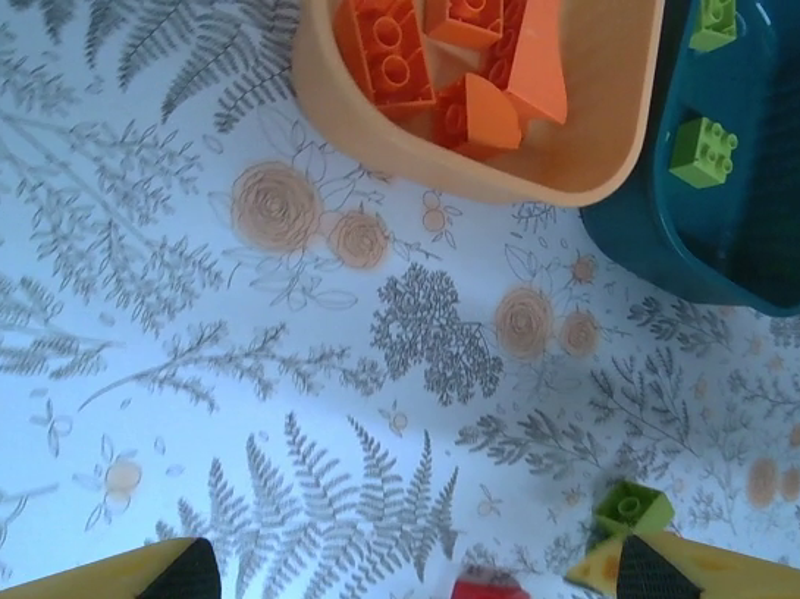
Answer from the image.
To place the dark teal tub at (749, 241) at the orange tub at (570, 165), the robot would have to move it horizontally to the left in the image.
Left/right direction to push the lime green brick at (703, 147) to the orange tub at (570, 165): left.
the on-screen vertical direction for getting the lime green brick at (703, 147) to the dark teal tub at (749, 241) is down
